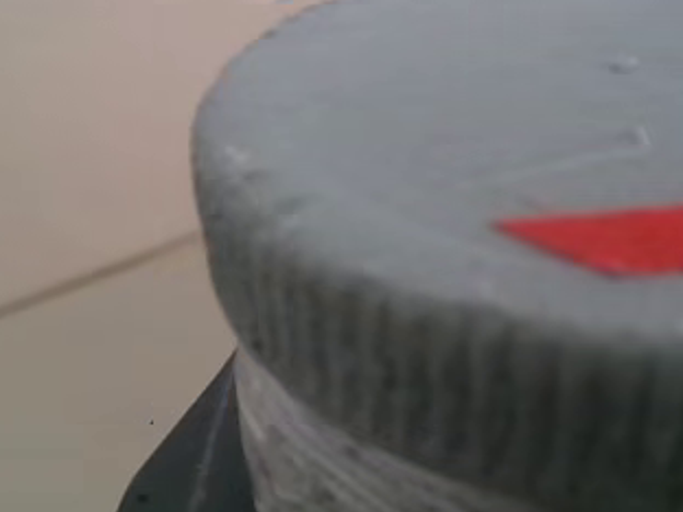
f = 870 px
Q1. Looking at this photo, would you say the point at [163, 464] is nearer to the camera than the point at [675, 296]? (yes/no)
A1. no

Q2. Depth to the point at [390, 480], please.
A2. 2.2 inches

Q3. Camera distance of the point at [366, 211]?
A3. 2.1 inches

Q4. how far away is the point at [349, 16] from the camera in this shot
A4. 2.5 inches

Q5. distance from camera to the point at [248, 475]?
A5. 2.6 inches

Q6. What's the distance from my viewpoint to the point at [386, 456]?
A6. 2.2 inches

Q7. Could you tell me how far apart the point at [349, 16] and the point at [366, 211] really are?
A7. 0.8 inches

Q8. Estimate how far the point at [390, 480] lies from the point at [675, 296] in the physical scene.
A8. 0.9 inches

